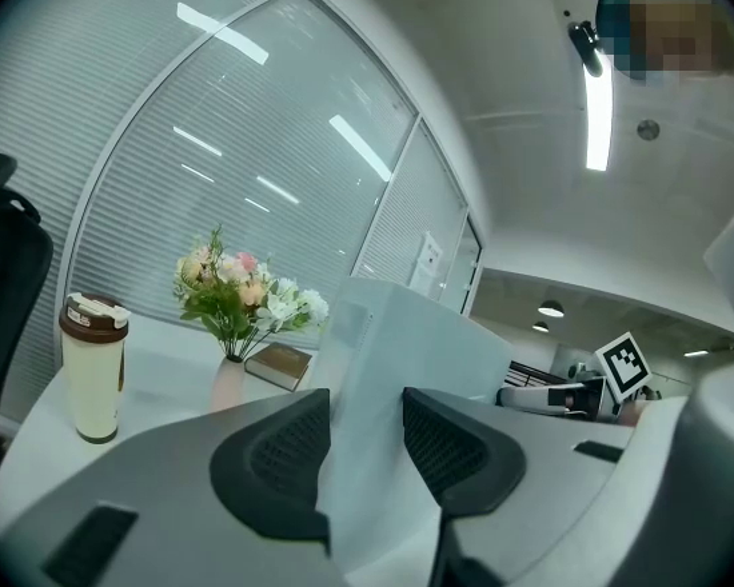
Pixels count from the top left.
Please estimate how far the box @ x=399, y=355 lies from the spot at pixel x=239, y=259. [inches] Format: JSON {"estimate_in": 12.7}
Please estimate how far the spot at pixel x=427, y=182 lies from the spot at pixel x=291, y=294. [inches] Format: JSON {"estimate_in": 58.1}
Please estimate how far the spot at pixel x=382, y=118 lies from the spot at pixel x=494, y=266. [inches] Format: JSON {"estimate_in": 98.4}
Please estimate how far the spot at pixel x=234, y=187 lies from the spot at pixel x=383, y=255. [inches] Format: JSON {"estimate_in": 33.8}
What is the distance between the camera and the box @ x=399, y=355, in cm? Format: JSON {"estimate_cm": 11.2}
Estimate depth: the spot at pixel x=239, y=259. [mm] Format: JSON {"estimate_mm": 311}
